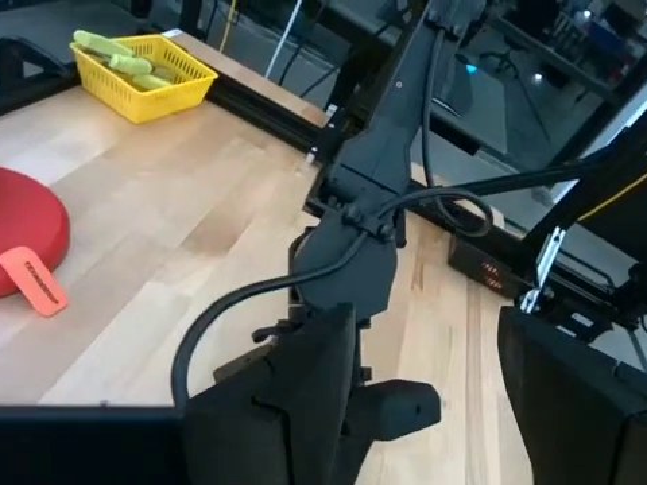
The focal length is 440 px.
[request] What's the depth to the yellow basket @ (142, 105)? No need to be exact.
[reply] 22 inches
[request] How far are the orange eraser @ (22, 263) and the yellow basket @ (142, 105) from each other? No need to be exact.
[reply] 12 inches
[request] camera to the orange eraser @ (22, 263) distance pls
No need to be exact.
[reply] 14 inches
